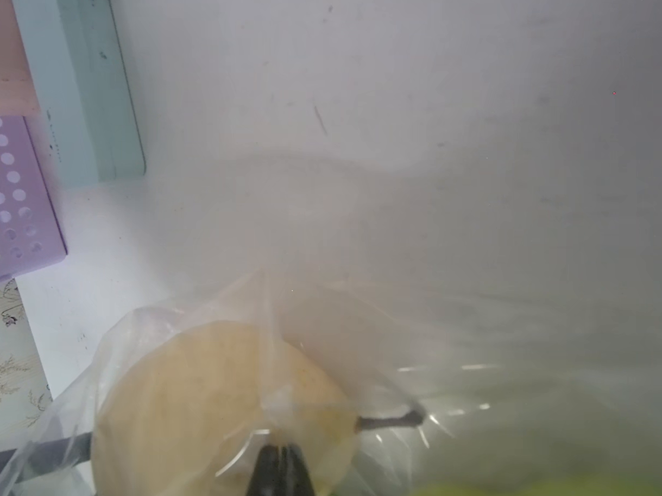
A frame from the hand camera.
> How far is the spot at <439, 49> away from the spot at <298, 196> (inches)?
It's about 2.1 in.
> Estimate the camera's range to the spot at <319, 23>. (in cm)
Around 10.1 cm.
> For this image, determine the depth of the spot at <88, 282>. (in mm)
285 mm, roughly.
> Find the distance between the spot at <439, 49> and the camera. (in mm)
Estimated at 87 mm.
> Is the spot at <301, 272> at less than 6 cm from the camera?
no
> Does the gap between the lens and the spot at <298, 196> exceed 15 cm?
no
